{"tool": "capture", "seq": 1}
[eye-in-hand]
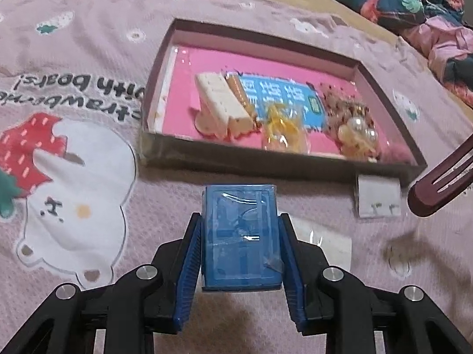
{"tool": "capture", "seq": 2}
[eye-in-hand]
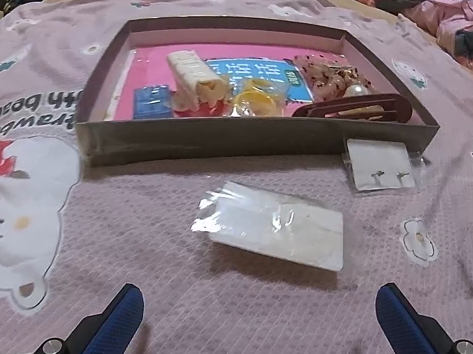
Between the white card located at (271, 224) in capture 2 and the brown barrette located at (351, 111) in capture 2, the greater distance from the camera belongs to the brown barrette.
